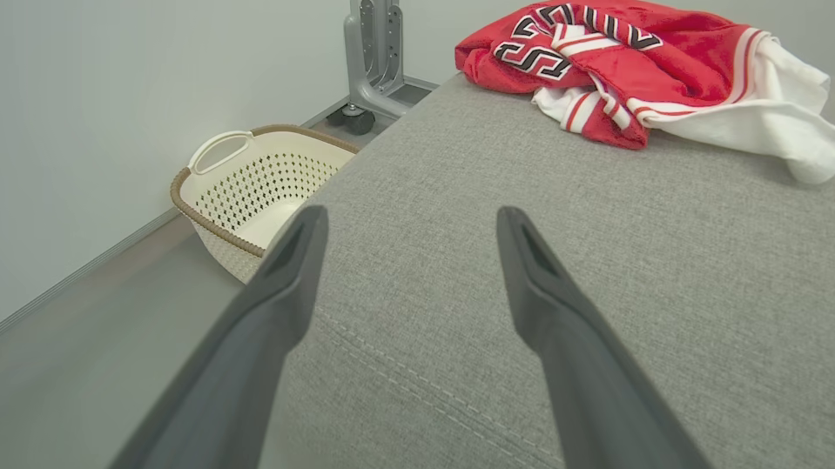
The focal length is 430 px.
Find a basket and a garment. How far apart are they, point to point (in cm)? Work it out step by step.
Basket: pixel (238, 196), depth: about 69.0 cm
Garment: pixel (632, 65), depth: about 30.3 cm
Difference across the image: about 43.7 cm
Depth difference = 69.0 - 30.3 = 38.7 cm
Straight-line distance = sqrt(difference across the image^2 + depth difference^2) = sqrt(43.7^2 + 38.7^2) = 58.4 cm
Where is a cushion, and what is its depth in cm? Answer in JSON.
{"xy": [768, 283], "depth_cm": 20.1}
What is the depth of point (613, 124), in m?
0.279
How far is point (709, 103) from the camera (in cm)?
30.8
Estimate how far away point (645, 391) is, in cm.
6.1
